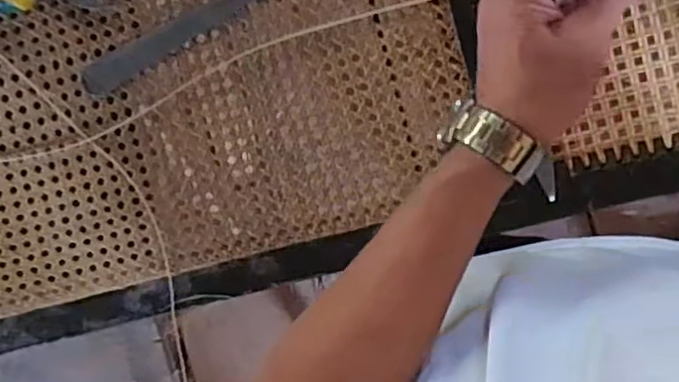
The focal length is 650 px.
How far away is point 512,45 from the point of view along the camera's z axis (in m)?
0.349

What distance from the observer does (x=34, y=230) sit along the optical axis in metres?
0.582

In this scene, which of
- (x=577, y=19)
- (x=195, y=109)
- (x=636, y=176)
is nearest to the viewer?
(x=577, y=19)

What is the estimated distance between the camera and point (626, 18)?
477mm

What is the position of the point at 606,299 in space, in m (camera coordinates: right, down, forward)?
(0.150, 0.060, 0.355)

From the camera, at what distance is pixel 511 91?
1.152 ft

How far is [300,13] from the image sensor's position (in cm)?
54.1

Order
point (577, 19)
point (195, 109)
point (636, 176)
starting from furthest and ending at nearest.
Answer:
point (195, 109), point (636, 176), point (577, 19)

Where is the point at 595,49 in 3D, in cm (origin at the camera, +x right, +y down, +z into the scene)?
(14.3, -7.9, 35.1)

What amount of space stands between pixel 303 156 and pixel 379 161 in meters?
0.063

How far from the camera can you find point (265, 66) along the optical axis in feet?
1.795

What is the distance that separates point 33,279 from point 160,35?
236mm

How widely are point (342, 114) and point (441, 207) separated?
0.203m

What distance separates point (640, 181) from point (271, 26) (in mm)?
325

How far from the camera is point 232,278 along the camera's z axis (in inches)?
22.16

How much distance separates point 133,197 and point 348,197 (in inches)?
7.23

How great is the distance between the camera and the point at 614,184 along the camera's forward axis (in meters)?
0.509

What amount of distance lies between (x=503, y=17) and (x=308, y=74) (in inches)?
8.77

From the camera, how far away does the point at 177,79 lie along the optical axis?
1.838 feet

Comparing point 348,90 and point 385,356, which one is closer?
point 385,356

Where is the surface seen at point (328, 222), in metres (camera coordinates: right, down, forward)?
(-0.007, 0.026, 0.547)

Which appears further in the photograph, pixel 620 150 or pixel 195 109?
pixel 195 109

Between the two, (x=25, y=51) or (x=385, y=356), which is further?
(x=25, y=51)
